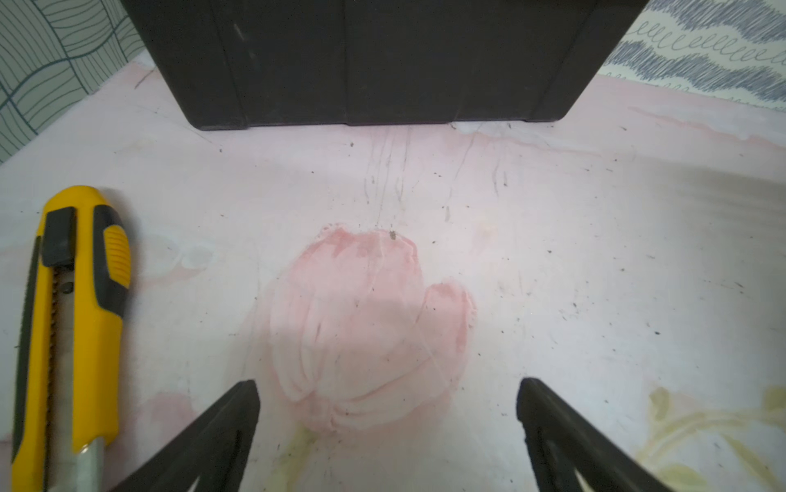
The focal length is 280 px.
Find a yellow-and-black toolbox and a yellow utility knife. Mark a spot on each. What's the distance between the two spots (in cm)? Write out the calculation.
Yellow-and-black toolbox: at (382, 64), depth ≈ 18.6 cm
Yellow utility knife: at (73, 323), depth ≈ 12.4 cm
Gap across the image ≈ 20.2 cm
Depth gap = 18.6 - 12.4 = 6.2 cm
Total distance = √(gap across the image² + depth gap²) = √(20.2² + 6.2²) = 21.1 cm
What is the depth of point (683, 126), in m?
0.297
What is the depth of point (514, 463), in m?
0.124
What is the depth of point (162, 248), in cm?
15.9
